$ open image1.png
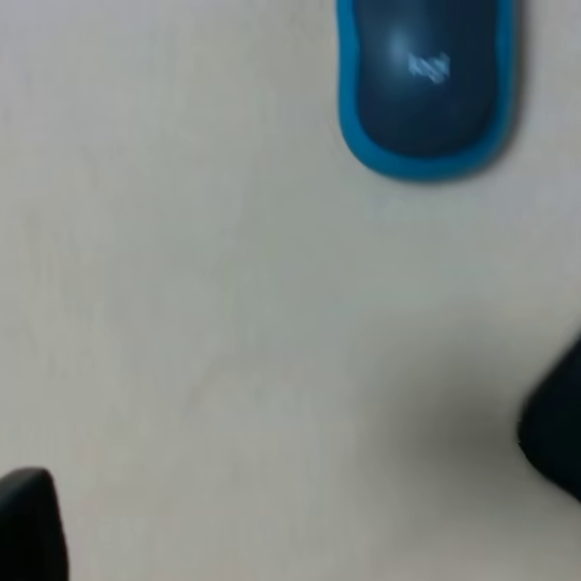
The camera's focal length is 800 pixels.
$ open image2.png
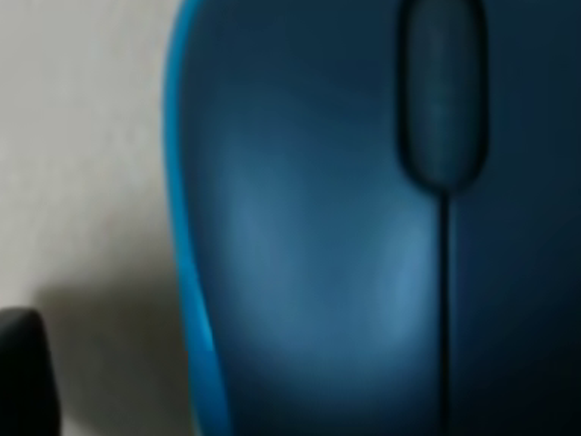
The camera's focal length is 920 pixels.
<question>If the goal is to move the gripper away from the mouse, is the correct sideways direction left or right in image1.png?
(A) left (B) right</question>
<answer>A</answer>
